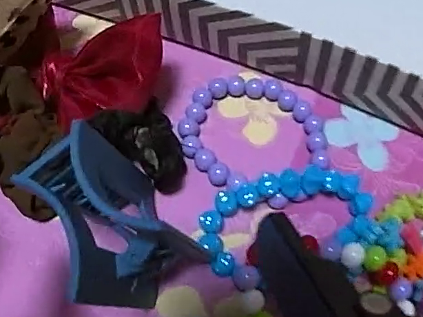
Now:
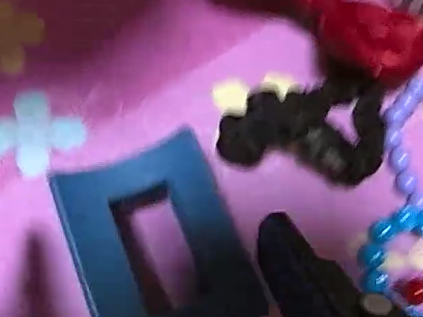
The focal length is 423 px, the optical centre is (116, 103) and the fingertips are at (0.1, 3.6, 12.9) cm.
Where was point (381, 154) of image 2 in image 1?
[184, 162]
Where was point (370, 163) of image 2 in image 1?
[174, 173]
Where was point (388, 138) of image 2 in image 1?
[186, 148]
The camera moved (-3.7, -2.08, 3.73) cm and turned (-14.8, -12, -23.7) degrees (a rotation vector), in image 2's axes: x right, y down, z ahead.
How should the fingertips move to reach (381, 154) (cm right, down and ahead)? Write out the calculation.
Match in image 1: (184, 162)
Lens distortion: too large to triangulate
Depth by eye ≈ 13.2 cm
Right of the camera ≈ 9.7 cm
Down from the camera ≈ 1.9 cm
Offset = (right, down, depth) − fingertips = (9.7, 1.9, 13.2) − (0.1, 3.6, 12.9) = (9.6, -1.7, 0.3) cm
Between the fingers? no
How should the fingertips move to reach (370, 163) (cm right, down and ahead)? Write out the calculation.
Match in image 1: (174, 173)
Lens distortion: too large to triangulate
Depth by eye ≈ 13.2 cm
Right of the camera ≈ 9.2 cm
Down from the camera ≈ 2.2 cm
Offset = (right, down, depth) − fingertips = (9.2, 2.2, 13.2) − (0.1, 3.6, 12.9) = (9.1, -1.4, 0.3) cm
Between the fingers? no
